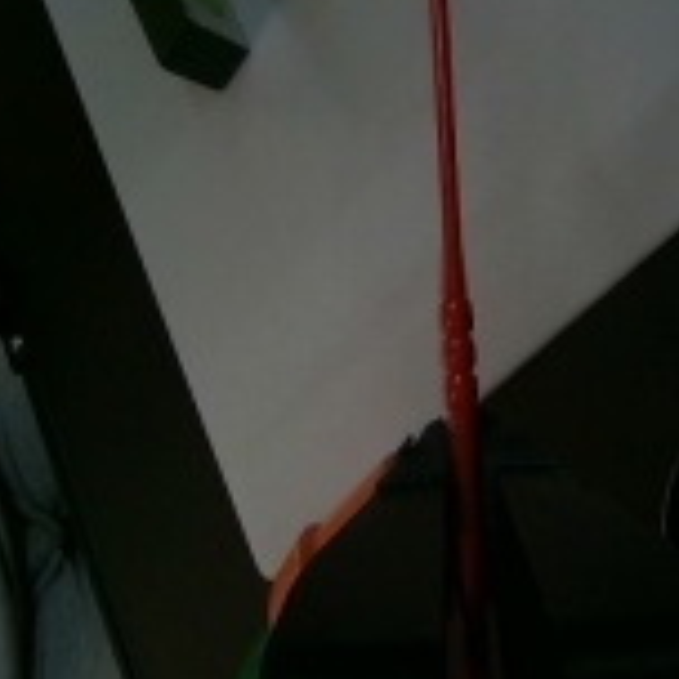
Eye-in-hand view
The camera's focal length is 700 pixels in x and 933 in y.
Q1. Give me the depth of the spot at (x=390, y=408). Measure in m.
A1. 0.278

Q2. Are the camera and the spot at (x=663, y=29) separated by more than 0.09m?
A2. Yes

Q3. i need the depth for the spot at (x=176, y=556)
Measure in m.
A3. 0.349

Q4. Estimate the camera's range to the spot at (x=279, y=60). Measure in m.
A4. 0.306

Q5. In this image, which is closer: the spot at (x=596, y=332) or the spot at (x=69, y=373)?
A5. spot at (x=596, y=332)

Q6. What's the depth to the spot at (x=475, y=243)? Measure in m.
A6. 0.256

